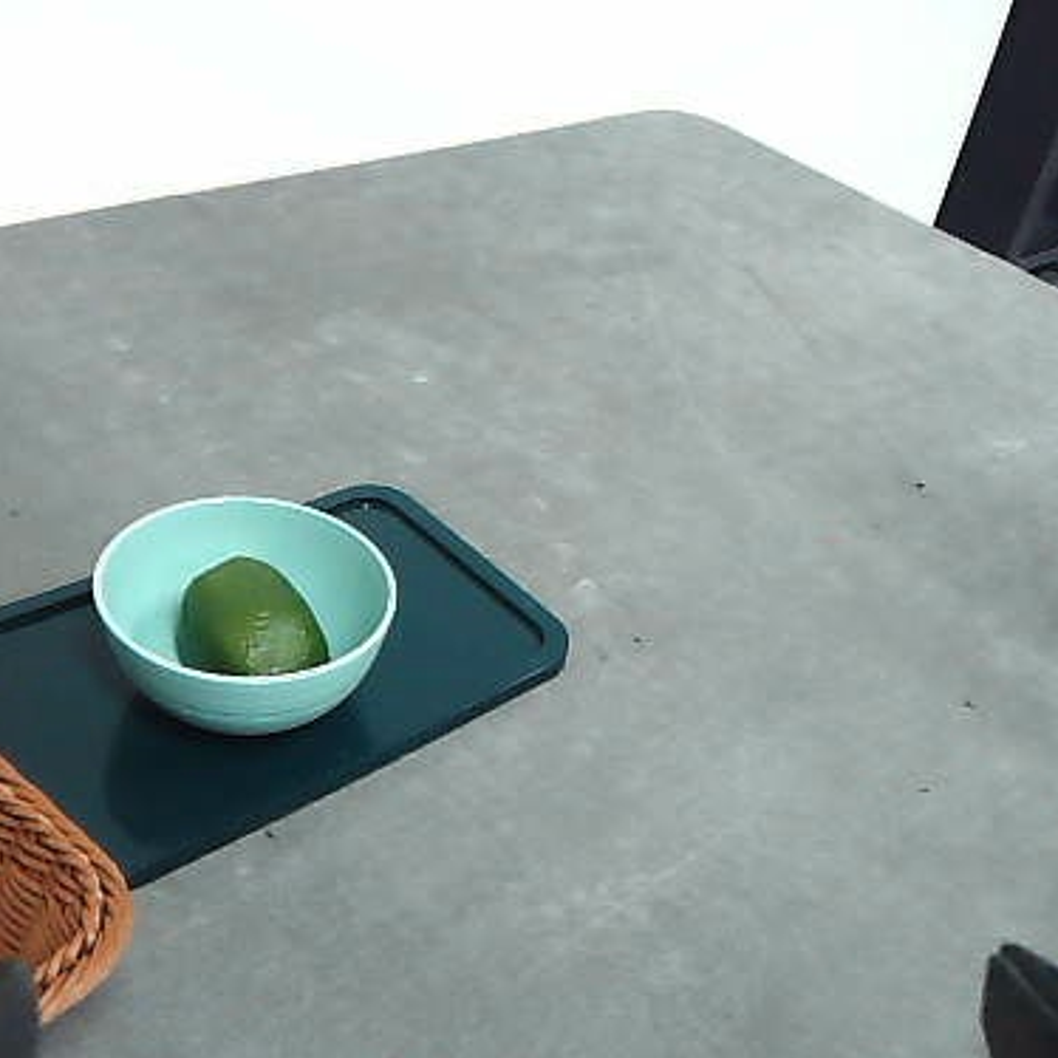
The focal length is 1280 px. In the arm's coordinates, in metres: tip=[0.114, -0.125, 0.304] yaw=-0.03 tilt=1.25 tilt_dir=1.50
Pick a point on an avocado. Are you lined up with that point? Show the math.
Avocado: at (256, 620)
Spot straight below the gripper: below the image
Gap right in the image ≈ -0.082 m
Gap up in the image ≈ 0.353 m
Image right, in the arm's axes = (cos(yaw), sin(yaw)) = (cos(-0.03), sin(-0.03)) = (1.000, -0.030)
Image up, in the arm's axes = (-sin(yaw), cos(yaw)) = (0.030, 1.000)
Move = gap right × image right + gap up × image up = -0.082 × (1.000, -0.030) + 0.353 × (0.030, 1.000) = (-0.071, 0.355) m
Goal = tip + move = (0.114, -0.125) + (-0.071, 0.355) = (0.043, 0.230) m
Distance to move = √((-0.071)² + 0.355²) = 0.362 m
Lined up (within 0.02 m)? 0.362 ≥ 0.02, so no
